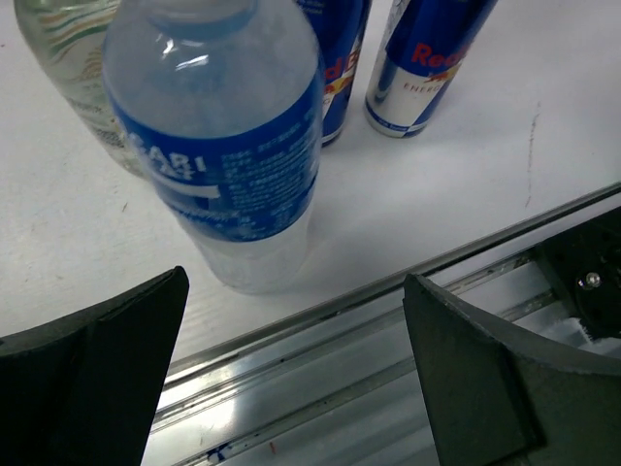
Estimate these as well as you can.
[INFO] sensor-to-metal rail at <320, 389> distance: 0.22m
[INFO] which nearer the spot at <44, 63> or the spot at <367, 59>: The spot at <44, 63>
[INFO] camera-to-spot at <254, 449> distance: 0.21m
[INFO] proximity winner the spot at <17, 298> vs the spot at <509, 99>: The spot at <17, 298>
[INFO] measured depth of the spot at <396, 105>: 0.26m
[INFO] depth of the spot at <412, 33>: 0.21m
